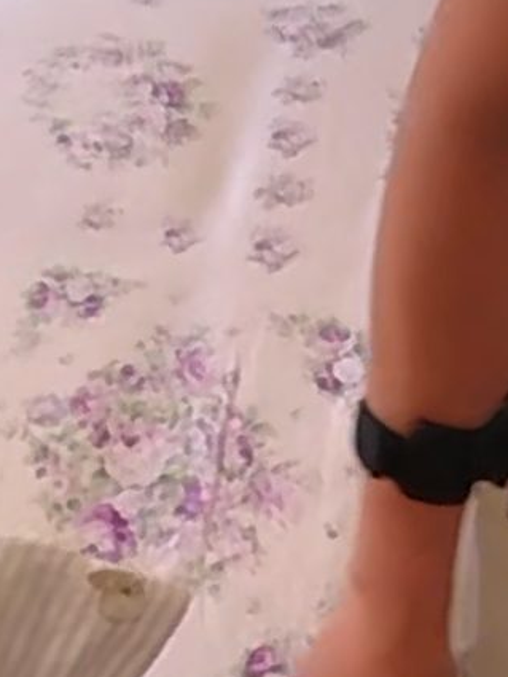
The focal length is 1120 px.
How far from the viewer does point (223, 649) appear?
61.5cm

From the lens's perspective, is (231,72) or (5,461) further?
(231,72)

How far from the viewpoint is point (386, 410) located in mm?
451

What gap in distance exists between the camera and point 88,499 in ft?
2.27

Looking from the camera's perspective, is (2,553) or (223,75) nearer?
(2,553)

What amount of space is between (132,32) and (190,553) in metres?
0.54

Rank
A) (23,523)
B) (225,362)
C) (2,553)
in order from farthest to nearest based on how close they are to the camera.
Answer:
(225,362) > (23,523) > (2,553)

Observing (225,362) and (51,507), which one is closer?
(51,507)

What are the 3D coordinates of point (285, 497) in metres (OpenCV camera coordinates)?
(0.019, 0.096, 0.684)

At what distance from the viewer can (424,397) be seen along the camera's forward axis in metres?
0.44

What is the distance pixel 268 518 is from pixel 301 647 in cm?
8.6

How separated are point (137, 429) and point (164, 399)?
1.16 inches

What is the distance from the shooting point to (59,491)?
27.40 inches

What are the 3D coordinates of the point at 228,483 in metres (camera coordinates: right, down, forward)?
(-0.015, 0.089, 0.694)

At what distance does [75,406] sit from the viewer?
741mm

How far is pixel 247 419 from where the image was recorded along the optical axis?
2.391ft

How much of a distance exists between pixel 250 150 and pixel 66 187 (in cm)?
15.1

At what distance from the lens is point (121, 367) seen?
29.99 inches

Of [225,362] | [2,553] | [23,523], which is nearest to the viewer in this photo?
[2,553]

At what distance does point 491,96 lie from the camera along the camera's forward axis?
371mm

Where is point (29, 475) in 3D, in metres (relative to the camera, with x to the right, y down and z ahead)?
(-0.139, 0.085, 0.704)

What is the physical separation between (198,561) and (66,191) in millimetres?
348

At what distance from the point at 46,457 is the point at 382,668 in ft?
0.97
